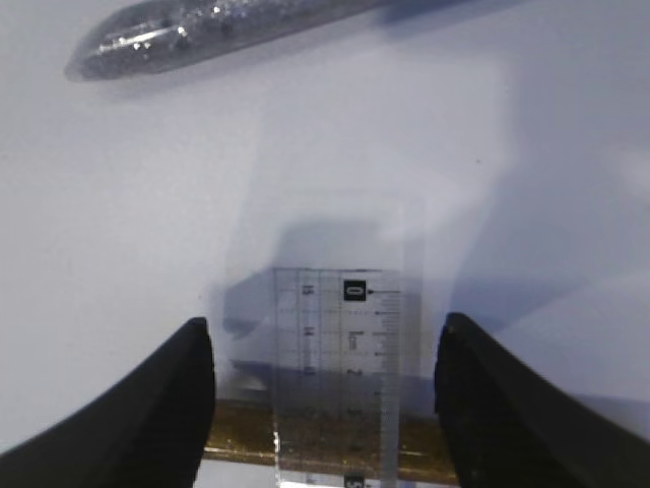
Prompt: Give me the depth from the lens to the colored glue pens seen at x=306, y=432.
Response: about 125 mm

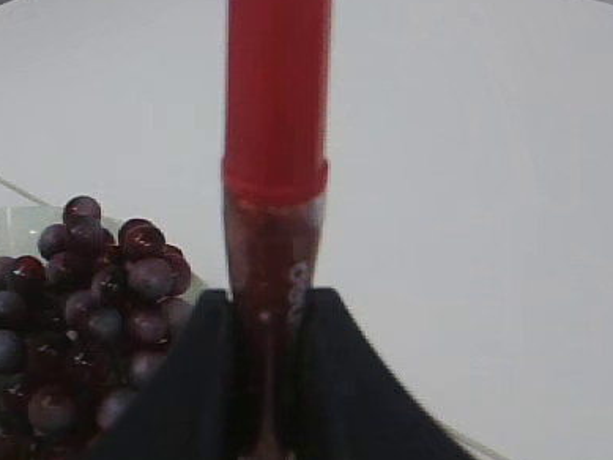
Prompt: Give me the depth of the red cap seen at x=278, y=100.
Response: about 91 mm

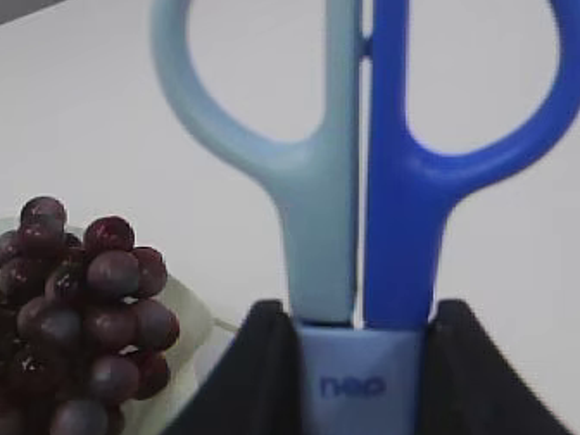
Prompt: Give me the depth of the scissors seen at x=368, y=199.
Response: about 105 mm

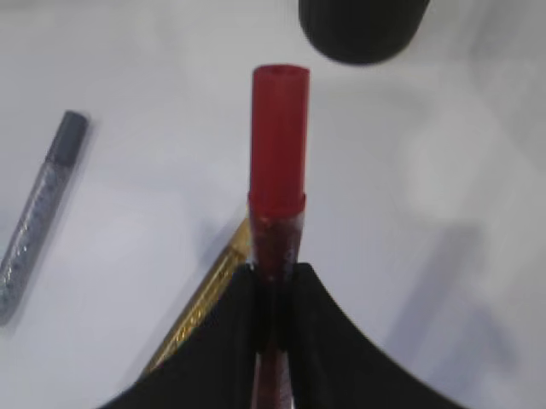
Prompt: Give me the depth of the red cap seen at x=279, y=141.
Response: about 89 mm

